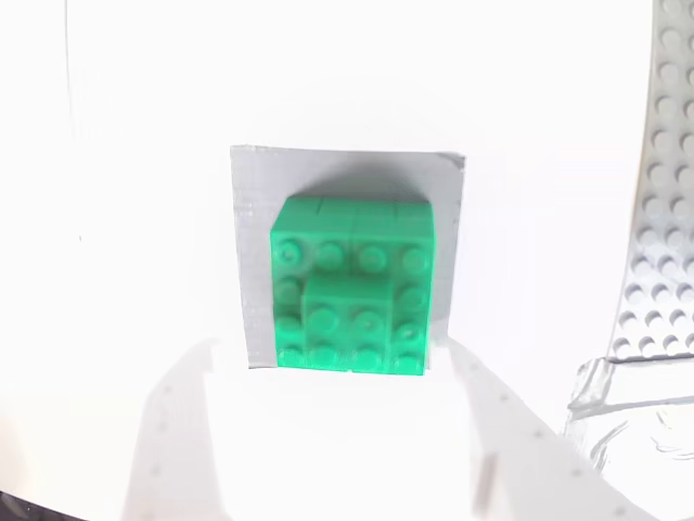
[request] From where the camera sits, does point column 17, row 383 lie nearer than the green brick near column 352, row 286? Answer yes or no.
[reply] no
[request] Depth to point column 174, row 116, please. Answer in mm. Just the number.
[reply] 122
[request] Can you tell me whether point column 28, row 253 or point column 359, row 231 is closer to the camera?
[reply] point column 359, row 231
